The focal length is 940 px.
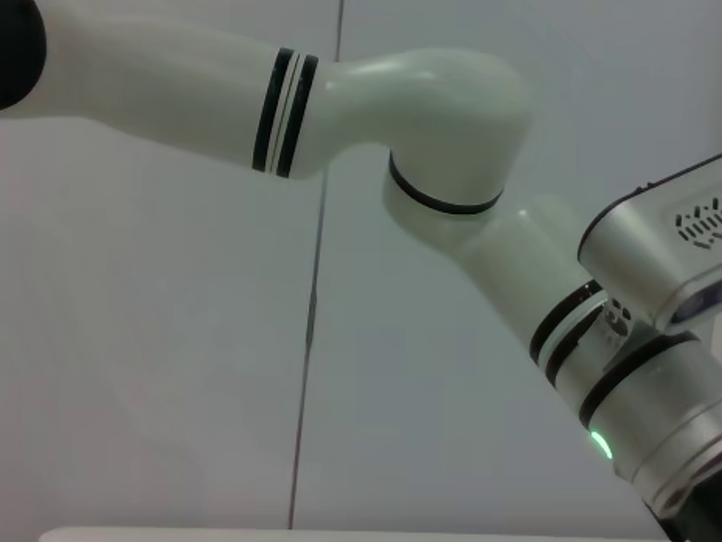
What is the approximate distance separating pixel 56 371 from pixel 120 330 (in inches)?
2.29

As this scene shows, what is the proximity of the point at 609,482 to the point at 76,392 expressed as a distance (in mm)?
471

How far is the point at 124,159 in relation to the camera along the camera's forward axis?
758 mm

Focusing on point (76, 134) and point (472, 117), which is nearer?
point (472, 117)

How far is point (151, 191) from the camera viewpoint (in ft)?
2.506

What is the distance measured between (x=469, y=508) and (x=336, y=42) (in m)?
0.420

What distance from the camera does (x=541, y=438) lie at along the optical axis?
84.0 cm

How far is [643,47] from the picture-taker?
0.815 m

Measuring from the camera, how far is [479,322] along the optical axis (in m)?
0.819

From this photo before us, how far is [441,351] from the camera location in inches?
32.14

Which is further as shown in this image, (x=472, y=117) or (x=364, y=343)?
(x=364, y=343)

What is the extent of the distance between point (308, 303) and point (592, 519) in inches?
13.01

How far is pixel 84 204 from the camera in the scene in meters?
0.757

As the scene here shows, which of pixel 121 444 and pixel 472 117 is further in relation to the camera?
pixel 121 444

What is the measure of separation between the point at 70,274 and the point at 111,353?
71 millimetres

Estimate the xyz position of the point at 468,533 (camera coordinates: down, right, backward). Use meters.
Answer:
(0.234, 0.096, -0.842)

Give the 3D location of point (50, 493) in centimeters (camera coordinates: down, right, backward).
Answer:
(17.8, -24.7, -77.9)

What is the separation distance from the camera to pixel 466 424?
2.715ft

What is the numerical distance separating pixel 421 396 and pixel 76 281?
300 millimetres

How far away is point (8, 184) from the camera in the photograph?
74.7 centimetres

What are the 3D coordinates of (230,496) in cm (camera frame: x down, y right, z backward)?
(18.9, -10.9, -80.2)
